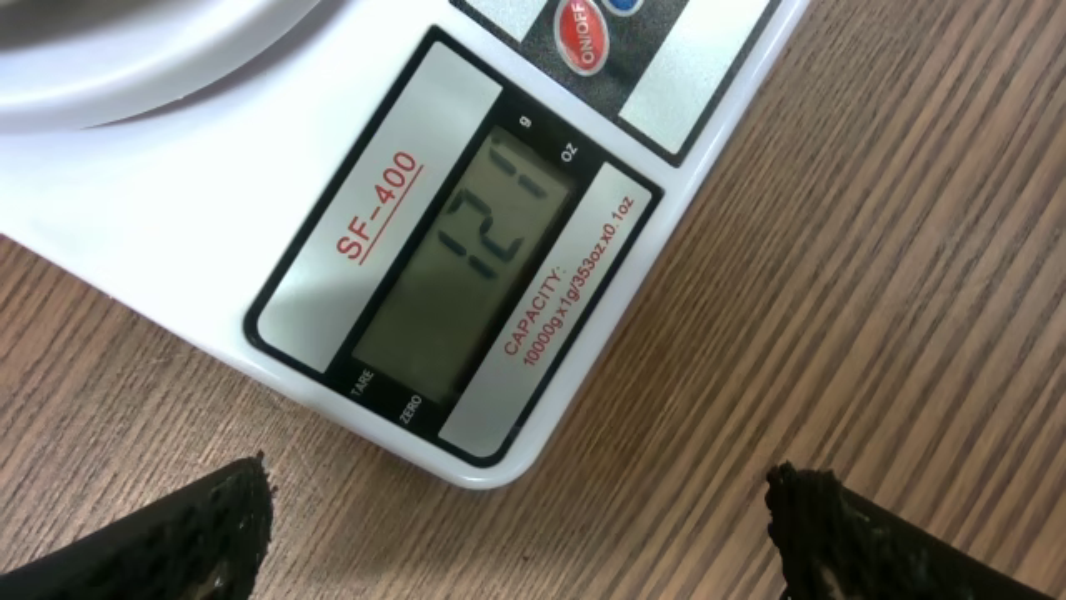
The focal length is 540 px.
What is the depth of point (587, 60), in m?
0.11
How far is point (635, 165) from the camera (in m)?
0.11
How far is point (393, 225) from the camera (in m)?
0.10
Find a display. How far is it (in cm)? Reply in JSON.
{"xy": [427, 332], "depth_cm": 10.4}
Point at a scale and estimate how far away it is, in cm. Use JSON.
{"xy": [387, 215], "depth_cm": 10.1}
